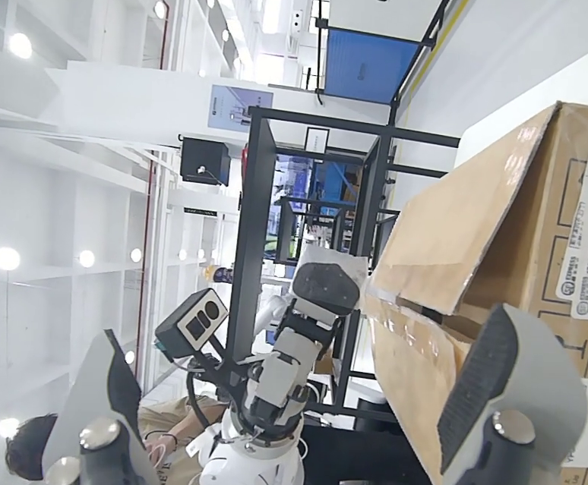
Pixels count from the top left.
Q: If I'm looking through this camera, how far away is pixel (282, 435)? Reply in plain English.
A: Roughly 0.330 m.
Q: Please tell me the depth of pixel (248, 173) as seen from the camera. Reply in plain English.
A: The depth is 1.025 m.
Q: i need the depth for pixel (530, 435)
Reply in plain English.
A: Its depth is about 0.061 m.
Q: Between pixel (62, 442) and pixel (530, 435), what's the distance? Reply in plain English.
A: I get 0.097 m.
Q: quick q: pixel (254, 169) under 2 m from the cam?
A: Yes
Q: How long would a straight line from pixel (248, 173) to pixel (529, 246) be? Reply in plain English.
A: They're about 0.896 m apart.
